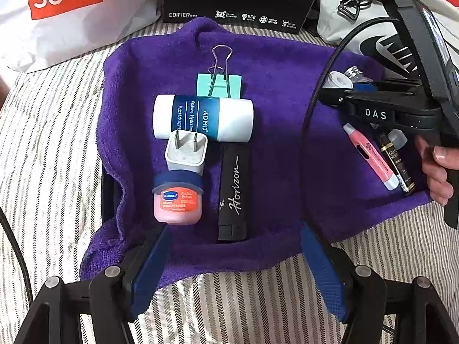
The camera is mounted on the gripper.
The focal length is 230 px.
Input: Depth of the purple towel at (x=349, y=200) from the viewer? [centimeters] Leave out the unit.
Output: 19.0
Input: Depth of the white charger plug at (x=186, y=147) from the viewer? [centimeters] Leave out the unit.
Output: 15.1
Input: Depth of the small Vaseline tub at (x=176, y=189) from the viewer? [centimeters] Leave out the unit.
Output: 14.6
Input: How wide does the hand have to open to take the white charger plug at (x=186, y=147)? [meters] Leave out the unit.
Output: 0.028
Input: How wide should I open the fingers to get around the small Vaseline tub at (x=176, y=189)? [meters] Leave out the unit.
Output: 0.033
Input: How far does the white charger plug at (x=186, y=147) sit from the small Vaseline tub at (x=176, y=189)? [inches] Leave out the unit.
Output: 1.1
